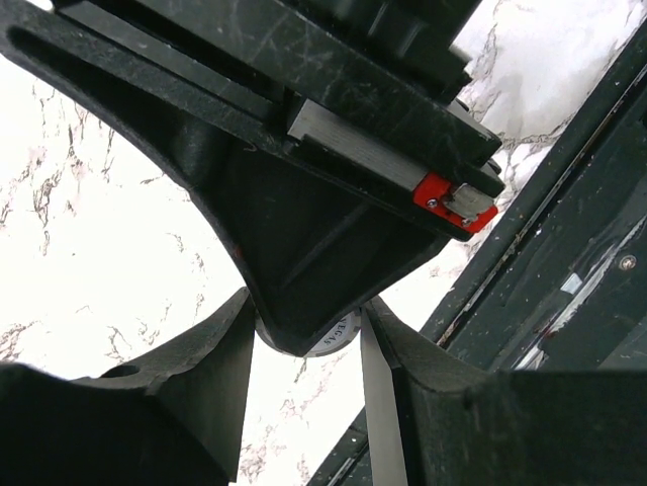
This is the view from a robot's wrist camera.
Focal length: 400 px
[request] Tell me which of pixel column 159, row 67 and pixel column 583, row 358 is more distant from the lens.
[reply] pixel column 583, row 358
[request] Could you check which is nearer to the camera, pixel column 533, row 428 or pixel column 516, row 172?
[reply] pixel column 533, row 428
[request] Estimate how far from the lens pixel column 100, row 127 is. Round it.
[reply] 27 cm
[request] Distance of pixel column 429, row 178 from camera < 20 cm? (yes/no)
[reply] yes
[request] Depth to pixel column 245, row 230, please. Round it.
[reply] 11 cm
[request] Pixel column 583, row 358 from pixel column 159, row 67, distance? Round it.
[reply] 39 cm
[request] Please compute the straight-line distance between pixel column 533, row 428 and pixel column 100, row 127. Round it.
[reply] 31 cm
